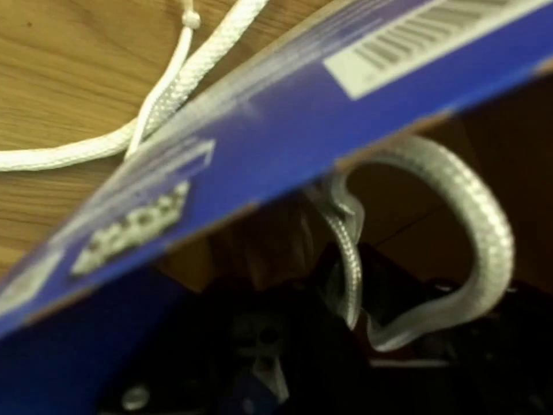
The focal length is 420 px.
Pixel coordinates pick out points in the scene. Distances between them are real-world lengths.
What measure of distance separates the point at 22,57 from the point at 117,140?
0.07 metres

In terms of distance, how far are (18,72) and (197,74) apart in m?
0.11

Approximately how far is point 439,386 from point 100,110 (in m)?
0.26

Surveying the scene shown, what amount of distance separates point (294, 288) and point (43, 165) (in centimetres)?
22.9

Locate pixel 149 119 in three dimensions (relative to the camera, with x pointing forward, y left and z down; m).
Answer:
(0.271, 0.081, -0.056)

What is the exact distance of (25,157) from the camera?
0.28m

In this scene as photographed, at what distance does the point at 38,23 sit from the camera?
0.25 m

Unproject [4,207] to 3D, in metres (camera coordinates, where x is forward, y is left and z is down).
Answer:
(0.295, 0.191, 0.000)

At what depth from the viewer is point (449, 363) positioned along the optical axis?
9.9 centimetres

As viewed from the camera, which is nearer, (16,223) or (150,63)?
(150,63)

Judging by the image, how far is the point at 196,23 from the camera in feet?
0.83

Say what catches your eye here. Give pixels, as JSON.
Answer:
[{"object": "white rope", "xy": [496, 242]}]

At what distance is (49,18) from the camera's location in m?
0.25

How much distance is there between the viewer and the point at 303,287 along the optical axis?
12.7cm

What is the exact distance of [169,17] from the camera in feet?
0.84

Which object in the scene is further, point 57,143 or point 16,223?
point 16,223

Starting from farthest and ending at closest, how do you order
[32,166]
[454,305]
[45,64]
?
[32,166] → [45,64] → [454,305]

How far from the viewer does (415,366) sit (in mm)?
96
